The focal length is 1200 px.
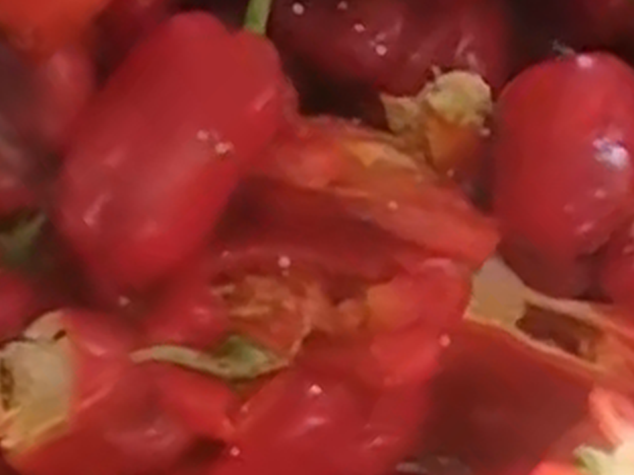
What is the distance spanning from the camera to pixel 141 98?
468mm

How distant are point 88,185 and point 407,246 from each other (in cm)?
12.7

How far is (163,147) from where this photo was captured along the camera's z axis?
460 mm

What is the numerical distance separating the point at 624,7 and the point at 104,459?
328mm

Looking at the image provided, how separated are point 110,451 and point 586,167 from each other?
0.23 meters

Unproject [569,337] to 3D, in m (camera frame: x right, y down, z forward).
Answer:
(0.112, 0.045, 0.537)

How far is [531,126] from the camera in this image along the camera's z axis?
0.51 meters

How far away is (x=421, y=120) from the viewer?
58.4 cm

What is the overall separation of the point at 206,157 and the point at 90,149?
0.05 m

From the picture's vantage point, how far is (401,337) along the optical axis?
1.475ft

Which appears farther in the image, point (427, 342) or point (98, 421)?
point (98, 421)

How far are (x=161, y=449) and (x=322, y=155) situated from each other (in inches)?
5.71

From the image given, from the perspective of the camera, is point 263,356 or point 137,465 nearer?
point 263,356

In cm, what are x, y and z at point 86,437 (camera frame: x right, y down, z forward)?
(-10.0, 8.7, 51.4)

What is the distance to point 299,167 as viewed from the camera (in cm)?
48.9

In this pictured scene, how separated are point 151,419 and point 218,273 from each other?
6.9 cm

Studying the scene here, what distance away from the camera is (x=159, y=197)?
1.525 feet

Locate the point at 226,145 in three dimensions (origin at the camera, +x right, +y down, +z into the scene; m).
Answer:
(-0.036, -0.037, 0.478)

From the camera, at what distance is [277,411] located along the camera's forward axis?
51.8 centimetres

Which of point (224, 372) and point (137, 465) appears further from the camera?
point (137, 465)

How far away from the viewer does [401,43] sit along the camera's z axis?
59.4cm
